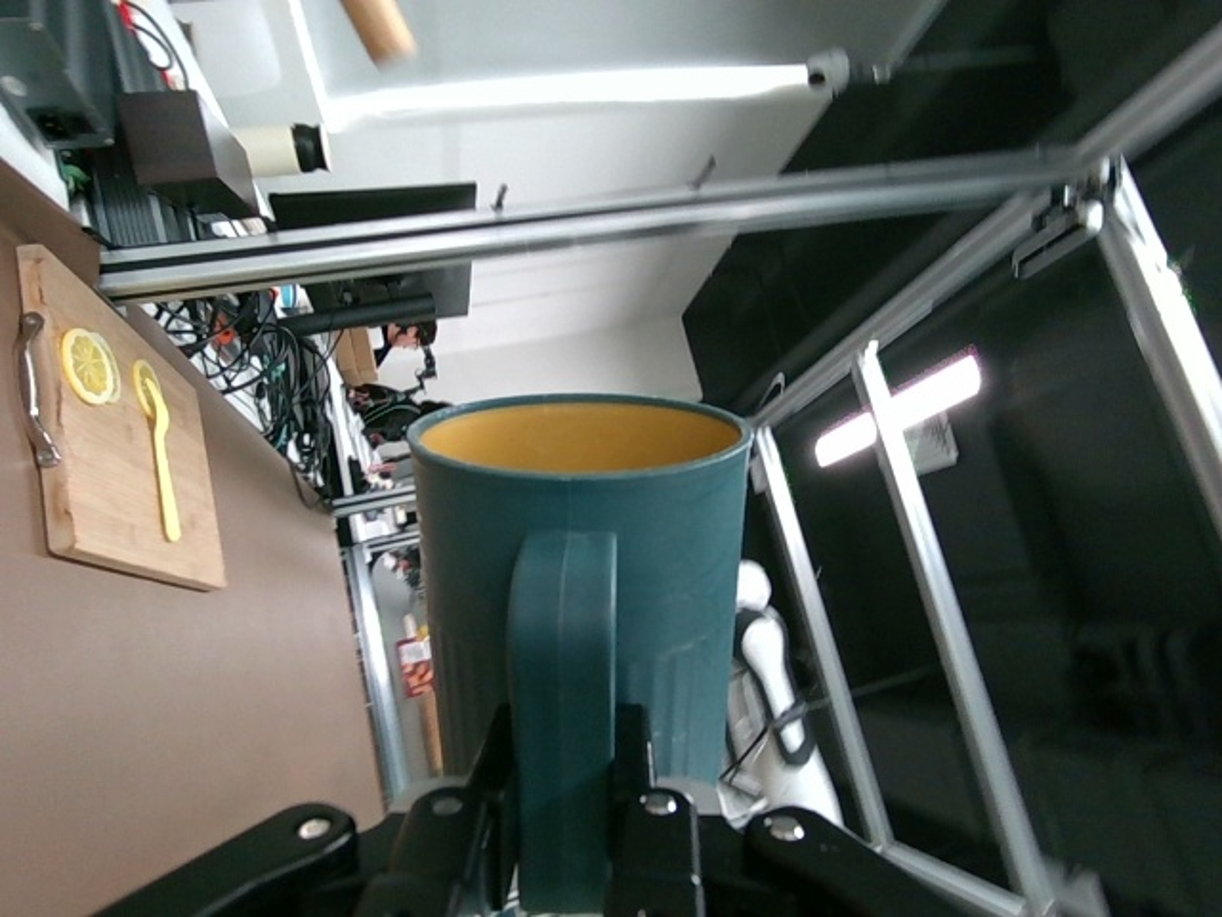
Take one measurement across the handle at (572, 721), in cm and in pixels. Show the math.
Actual span ≈ 1.8 cm
Opposite edges: (513, 721), (616, 722)
Apparent span = √((616 − 513)² + (722 − 721)²) = 103 px
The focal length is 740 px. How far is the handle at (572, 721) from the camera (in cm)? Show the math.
Distance from the camera = focal length × actual span / apparent span = 740 × 1.8 / 103 = 12.9 cm
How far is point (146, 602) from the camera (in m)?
0.645
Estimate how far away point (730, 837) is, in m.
0.115
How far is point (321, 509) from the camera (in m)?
1.713
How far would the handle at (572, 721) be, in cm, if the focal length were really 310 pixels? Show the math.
Distance from the camera = focal length × actual span / apparent span = 310 × 1.8 / 103 = 5.4 cm
